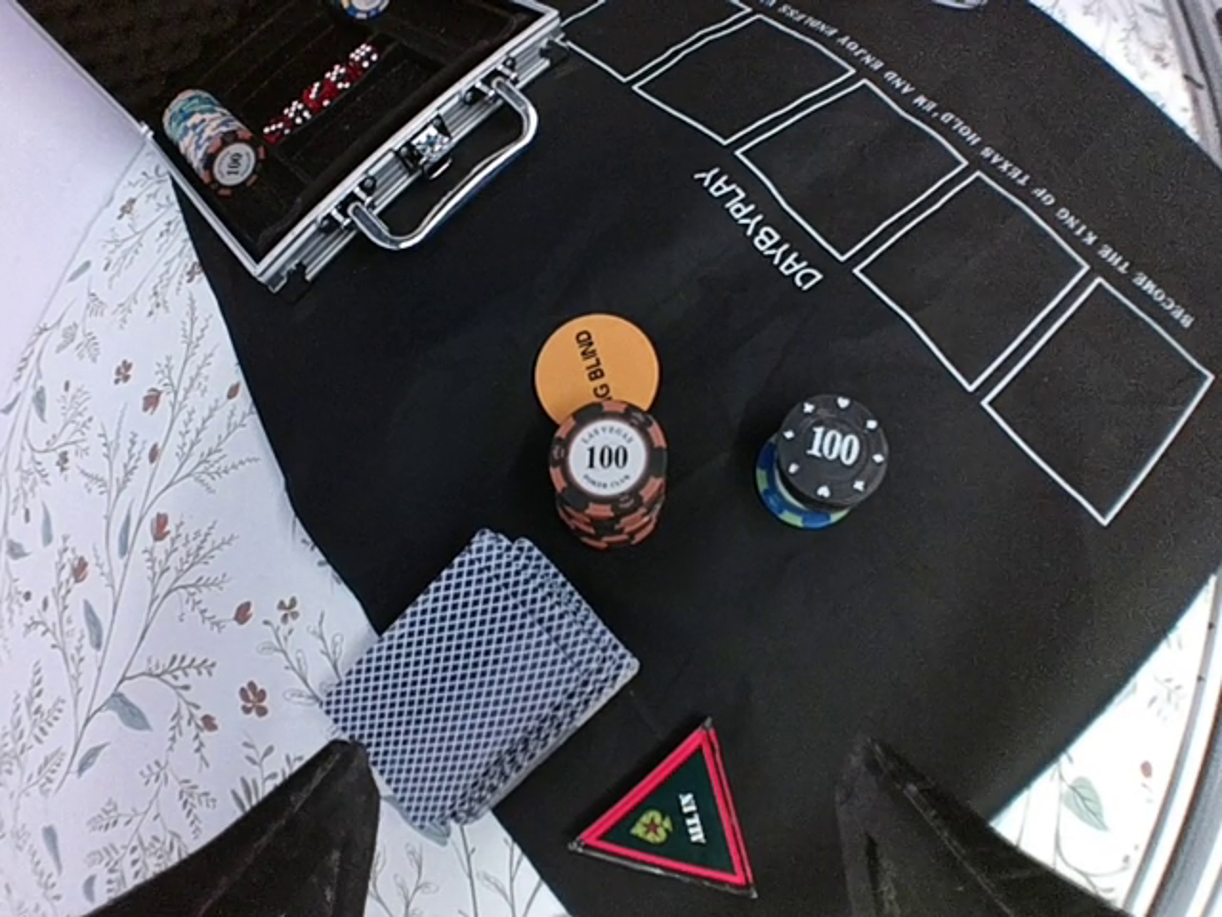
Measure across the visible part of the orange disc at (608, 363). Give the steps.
Real size ≈ 4.8 cm
Opposite edges: (535, 374), (656, 356)
Apparent size = sqrt((656 - 535)^2 + (374 - 356)^2) = 122 px
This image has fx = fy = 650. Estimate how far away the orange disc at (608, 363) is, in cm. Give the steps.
Depth = focal length * real size / apparent size = 650 * 4.8 / 122 = 25.6 cm
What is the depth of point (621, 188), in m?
0.279
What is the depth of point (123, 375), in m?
0.309
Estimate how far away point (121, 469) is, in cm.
29.1
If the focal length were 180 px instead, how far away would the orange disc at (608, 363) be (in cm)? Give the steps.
Depth = focal length * real size / apparent size = 180 * 4.8 / 122 = 7.1 cm
